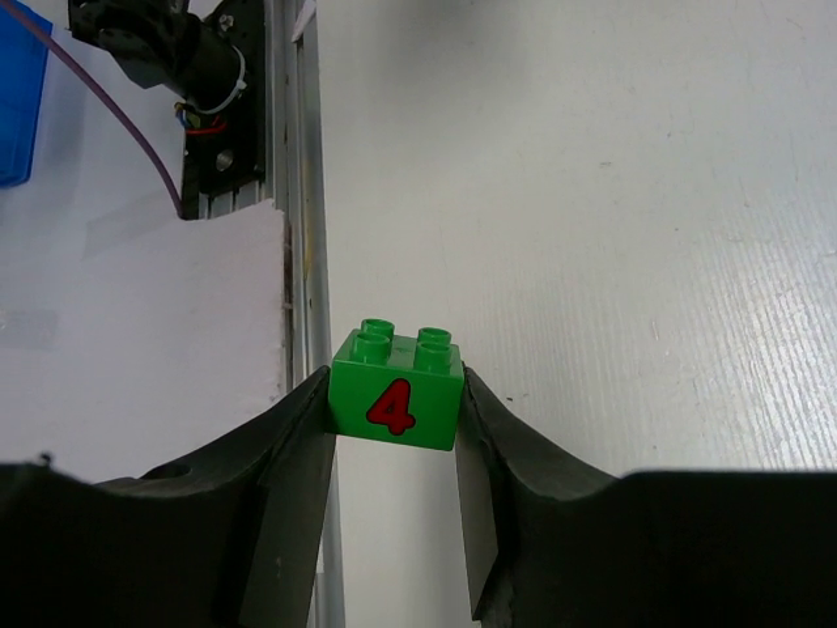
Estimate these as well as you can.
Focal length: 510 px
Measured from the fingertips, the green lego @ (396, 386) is 27 mm away.
